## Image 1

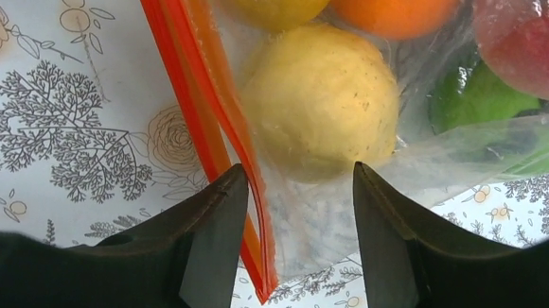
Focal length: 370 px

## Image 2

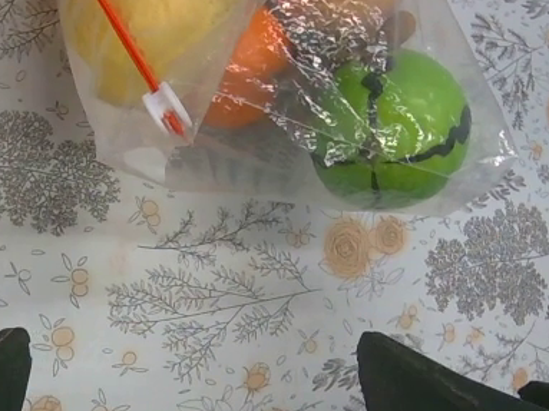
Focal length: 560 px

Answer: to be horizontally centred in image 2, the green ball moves left.
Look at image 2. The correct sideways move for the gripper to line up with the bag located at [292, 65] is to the right.
